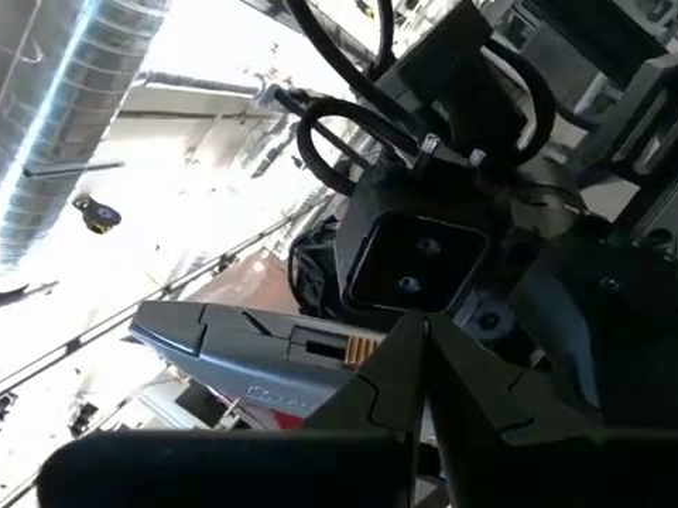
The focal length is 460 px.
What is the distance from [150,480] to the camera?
37 millimetres

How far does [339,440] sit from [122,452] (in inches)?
0.65

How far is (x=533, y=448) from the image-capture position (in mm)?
49

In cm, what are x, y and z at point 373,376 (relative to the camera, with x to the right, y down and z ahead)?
(0.6, 2.0, 7.3)

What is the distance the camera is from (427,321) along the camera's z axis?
0.101 m

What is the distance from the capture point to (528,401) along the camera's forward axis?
0.207 feet

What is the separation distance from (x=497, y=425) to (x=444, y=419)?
0.029 m

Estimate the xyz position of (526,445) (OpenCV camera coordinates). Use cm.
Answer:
(2.2, 2.2, 5.1)

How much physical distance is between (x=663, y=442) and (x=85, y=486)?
45mm

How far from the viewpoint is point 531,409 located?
0.199 feet

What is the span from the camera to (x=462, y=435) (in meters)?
0.075

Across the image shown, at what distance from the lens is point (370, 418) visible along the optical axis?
6.0 centimetres

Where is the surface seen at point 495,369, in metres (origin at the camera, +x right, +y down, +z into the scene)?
(0.026, 0.019, 0.074)

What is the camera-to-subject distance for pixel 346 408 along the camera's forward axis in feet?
0.207

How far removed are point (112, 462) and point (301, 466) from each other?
1.4 centimetres

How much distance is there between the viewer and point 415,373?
0.075 metres
